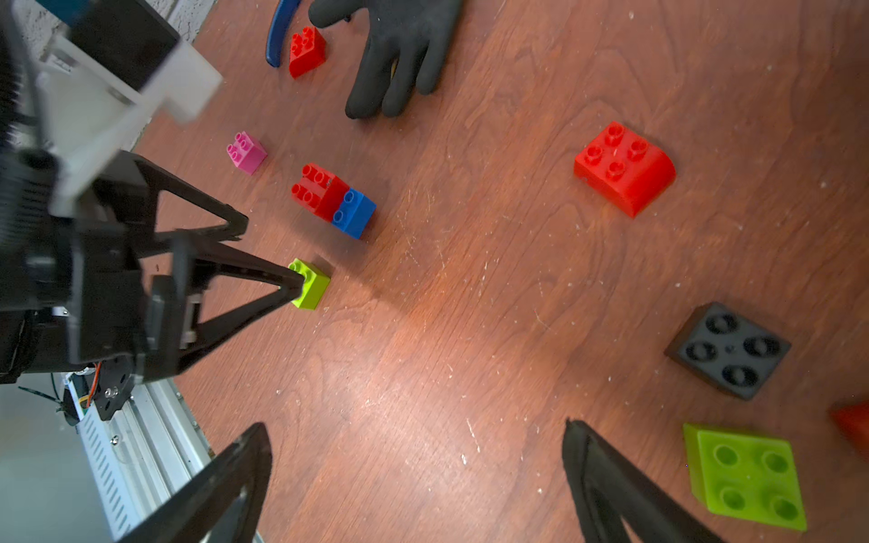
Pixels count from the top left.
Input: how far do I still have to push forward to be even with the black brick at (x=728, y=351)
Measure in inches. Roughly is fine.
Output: 2
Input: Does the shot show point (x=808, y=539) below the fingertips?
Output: yes
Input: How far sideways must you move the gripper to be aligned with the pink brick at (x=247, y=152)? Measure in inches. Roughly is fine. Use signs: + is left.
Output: 8
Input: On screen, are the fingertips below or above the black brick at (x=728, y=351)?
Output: below
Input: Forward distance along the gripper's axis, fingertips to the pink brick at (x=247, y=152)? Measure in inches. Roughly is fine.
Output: 11
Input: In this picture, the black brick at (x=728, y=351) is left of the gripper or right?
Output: right
